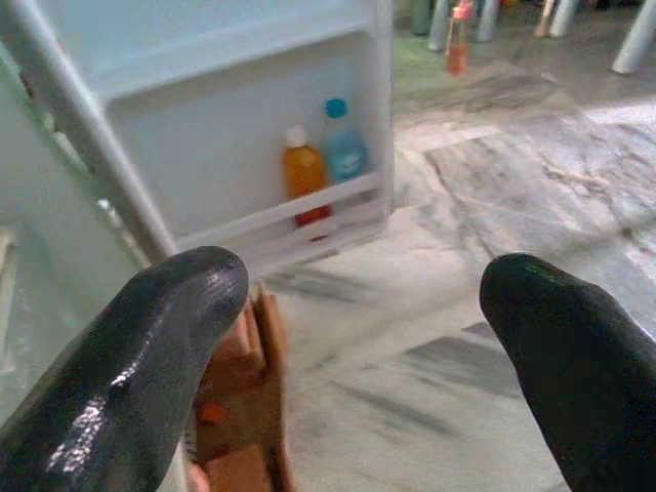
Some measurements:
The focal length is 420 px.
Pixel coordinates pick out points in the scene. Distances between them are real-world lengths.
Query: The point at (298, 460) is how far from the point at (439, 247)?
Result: Best guess: 60.1 cm.
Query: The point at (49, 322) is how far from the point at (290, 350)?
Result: Best guess: 50.2 cm.
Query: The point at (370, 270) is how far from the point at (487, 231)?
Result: Best guess: 33.4 cm.
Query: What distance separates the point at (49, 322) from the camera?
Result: It's 51.1 cm away.
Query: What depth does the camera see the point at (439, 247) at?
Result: It's roughly 107.2 cm from the lens.
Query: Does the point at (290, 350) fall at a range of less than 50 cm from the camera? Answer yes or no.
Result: no
